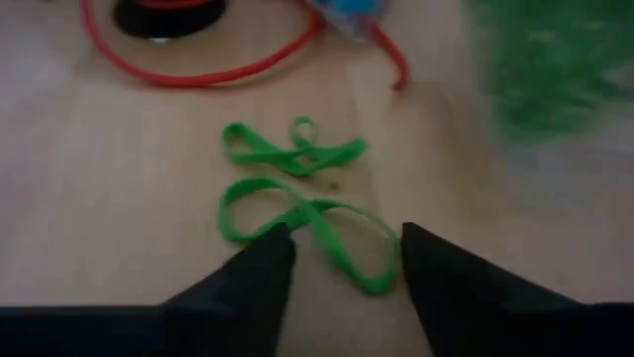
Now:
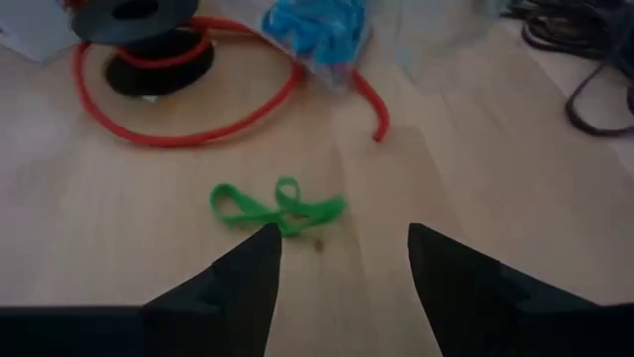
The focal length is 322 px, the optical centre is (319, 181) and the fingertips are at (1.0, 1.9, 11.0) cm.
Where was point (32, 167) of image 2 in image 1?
[33, 101]
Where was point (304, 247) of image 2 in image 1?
[318, 187]
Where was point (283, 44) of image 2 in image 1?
out of view
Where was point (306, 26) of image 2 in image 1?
out of view
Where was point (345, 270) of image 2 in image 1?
[361, 211]
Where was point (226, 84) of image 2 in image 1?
[240, 31]
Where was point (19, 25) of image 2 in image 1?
out of view
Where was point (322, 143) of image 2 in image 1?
[340, 89]
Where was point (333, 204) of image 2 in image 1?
[350, 149]
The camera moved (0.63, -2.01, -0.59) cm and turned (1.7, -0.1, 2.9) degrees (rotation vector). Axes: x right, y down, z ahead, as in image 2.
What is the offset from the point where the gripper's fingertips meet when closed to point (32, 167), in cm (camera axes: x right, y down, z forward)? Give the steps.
Match in image 1: (33, 101)
Lens distortion: small
Without the rotation = (33, 101) rotated by (-1.7, 0.1, -2.9) degrees = (32, 126)
Parallax in y = 126 - 167 = -41 px
Pixels from centre = 126 - 181 = -55 px
Depth = (focal length * move down - pixels from centre * move ahead) / parallax = (322 * (-2.01) - (-55) * (-0.59)) / (-41) = (-647.22 - 32.45) / (-41) = -679.67 / (-41) = 16.6 cm
Right of the camera ≈ -15.0 cm
Down from the camera ≈ -0.7 cm
From the fingertips = (right, down, depth) - fingertips = (-15.0, -0.7, 16.6) - (1.0, 1.9, 11.0) = (-16.0, -2.6, 5.6) cm
Would closing now pinch that exact spot? no
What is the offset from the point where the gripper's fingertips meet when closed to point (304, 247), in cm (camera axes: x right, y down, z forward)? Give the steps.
Match in image 1: (318, 187)
Lens distortion: small
Without the rotation = (318, 187) rotated by (-1.7, 0.1, -2.9) degrees = (319, 197)
Parallax in y = 197 - 247 = -50 px
Pixels from centre = 197 - 181 = 16 px
Depth = (focal length * move down - pixels from centre * move ahead) / parallax = (322 * (-2.01) - 16 * (-0.59)) / (-50) = (-647.22 - (-9.44)) / (-50) = -637.78 / (-50) = 12.8 cm
Right of the camera = (x - centre x) * depth / focal length = (304 - 319) * 12.8 / 322 = -0.6 cm
Down from the camera = (y - centre y) * depth / focal length = (247 - 181) * 12.8 / 322 = 2.6 cm
From the fingertips = (right, down, depth) - fingertips = (-0.6, 2.6, 12.8) - (1.0, 1.9, 11.0) = (-1.6, 0.7, 1.8) cm
Would closing now pinch that exact spot? maybe
